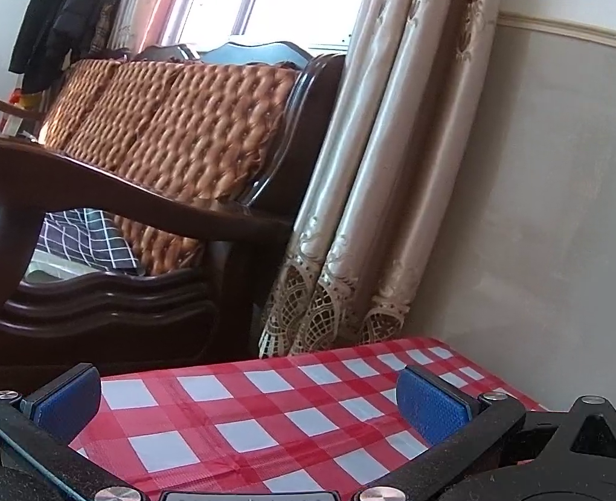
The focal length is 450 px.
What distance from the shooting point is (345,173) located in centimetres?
65.9

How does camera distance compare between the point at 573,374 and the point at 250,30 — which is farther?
the point at 250,30

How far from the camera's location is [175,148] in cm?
93.7

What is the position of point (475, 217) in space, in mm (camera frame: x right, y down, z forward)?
(267, -53, 679)

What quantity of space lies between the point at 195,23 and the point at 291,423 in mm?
1599

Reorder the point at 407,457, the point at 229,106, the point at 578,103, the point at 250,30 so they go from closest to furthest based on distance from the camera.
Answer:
the point at 407,457
the point at 578,103
the point at 229,106
the point at 250,30

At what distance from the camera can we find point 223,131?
858 mm

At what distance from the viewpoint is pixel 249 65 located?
951mm

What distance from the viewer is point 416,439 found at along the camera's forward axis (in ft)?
1.165

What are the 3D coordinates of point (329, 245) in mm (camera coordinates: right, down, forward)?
(32, -8, 670)

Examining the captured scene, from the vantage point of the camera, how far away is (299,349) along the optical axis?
66.9 centimetres

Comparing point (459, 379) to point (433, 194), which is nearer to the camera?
point (459, 379)

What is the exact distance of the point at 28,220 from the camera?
0.472m

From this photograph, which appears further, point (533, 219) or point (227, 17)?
point (227, 17)

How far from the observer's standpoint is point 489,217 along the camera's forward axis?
665 millimetres

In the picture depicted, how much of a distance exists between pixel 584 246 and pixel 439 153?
258 millimetres

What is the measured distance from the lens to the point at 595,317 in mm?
538

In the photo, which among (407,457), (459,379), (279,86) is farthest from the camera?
(279,86)

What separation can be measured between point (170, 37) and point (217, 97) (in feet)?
3.123

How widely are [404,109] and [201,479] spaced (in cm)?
55.5

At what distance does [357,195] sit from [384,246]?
92mm

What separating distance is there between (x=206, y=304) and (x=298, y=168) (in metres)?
0.283

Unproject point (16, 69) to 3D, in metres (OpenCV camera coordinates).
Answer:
(-1.364, -0.886, 1.695)
